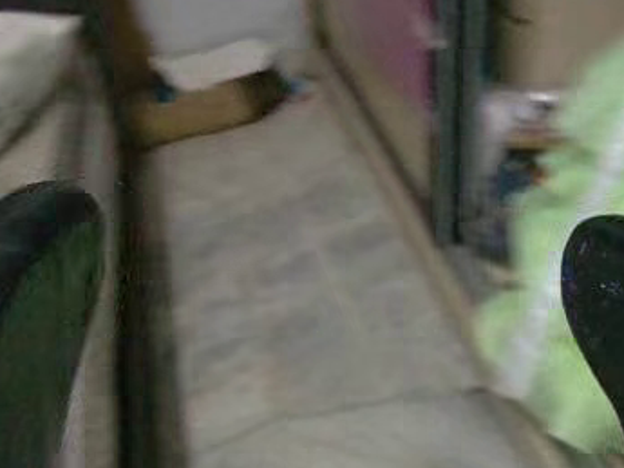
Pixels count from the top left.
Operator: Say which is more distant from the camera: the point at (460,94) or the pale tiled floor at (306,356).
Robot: the pale tiled floor at (306,356)
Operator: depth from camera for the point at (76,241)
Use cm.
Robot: 9.1 cm
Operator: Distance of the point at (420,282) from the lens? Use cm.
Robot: 119.1 cm
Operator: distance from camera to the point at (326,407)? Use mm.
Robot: 1029 mm
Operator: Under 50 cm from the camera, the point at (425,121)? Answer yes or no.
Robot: no
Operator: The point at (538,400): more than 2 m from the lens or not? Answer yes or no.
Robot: no
